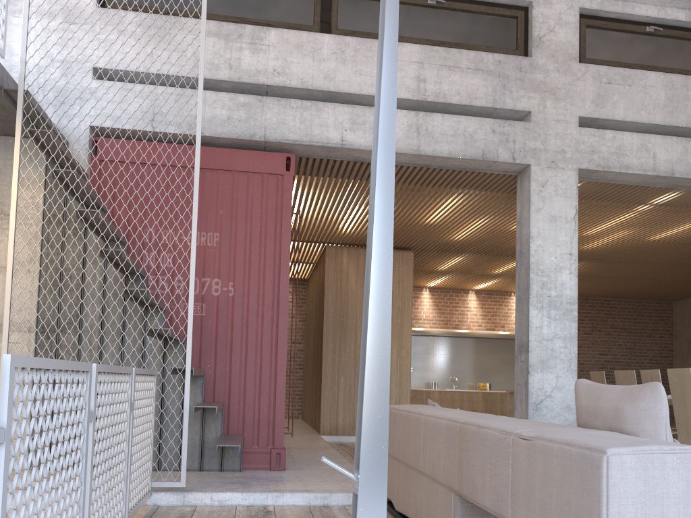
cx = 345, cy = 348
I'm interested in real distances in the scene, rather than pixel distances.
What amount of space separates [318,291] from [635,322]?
869 centimetres

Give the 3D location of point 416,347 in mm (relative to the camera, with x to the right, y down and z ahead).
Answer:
(1609, -25, 13498)

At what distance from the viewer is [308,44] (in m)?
5.81

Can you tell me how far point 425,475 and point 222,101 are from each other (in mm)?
4126

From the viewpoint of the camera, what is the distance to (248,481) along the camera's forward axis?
494 centimetres

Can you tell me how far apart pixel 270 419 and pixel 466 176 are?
3391 mm

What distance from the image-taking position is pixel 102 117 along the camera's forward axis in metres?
5.48

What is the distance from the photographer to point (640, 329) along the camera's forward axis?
1484cm

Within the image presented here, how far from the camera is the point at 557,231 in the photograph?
609 cm

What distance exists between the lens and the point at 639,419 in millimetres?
2101

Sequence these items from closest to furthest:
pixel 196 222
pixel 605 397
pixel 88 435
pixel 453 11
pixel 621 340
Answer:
pixel 605 397 → pixel 88 435 → pixel 196 222 → pixel 453 11 → pixel 621 340

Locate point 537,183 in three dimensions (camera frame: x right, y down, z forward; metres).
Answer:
(1.97, -1.69, 6.09)

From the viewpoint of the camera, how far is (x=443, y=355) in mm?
13582

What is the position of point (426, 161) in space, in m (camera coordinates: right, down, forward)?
(0.84, -1.92, 6.10)

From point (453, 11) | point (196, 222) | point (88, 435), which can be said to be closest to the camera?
point (88, 435)

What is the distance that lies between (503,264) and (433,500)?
8.58 metres

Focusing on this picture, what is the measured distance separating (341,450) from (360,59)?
5004 mm

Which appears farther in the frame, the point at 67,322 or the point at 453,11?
the point at 453,11

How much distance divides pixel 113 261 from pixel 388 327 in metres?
3.72

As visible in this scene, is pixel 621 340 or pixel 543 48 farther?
pixel 621 340

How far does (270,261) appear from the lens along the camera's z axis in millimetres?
5756

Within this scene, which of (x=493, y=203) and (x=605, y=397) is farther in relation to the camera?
(x=493, y=203)

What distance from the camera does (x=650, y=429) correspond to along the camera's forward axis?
2070mm
